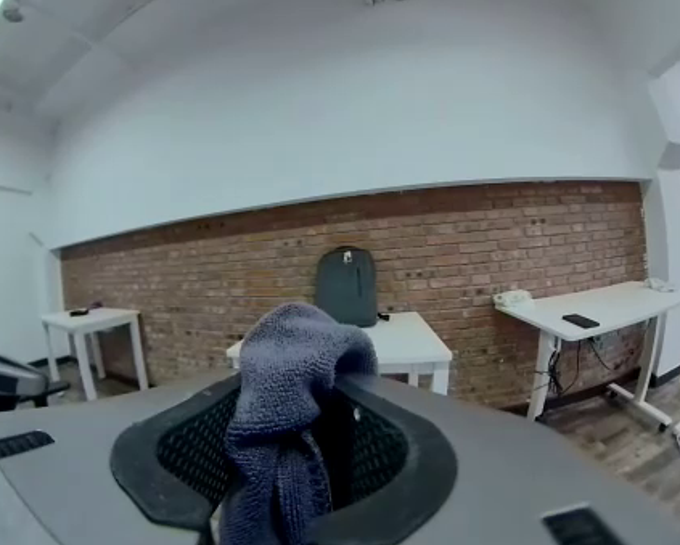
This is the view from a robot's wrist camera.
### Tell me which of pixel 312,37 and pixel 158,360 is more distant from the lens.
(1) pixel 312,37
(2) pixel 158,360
(2) pixel 158,360

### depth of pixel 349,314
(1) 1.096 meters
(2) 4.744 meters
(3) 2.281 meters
(1) 1.096 meters

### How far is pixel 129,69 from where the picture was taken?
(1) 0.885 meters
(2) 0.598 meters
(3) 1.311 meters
(3) 1.311 meters

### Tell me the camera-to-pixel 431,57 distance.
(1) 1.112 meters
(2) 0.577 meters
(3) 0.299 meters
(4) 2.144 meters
(1) 1.112 meters

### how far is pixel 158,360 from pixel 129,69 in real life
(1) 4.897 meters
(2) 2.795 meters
(2) 2.795 meters

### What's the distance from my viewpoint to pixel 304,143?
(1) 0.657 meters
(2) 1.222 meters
(2) 1.222 meters

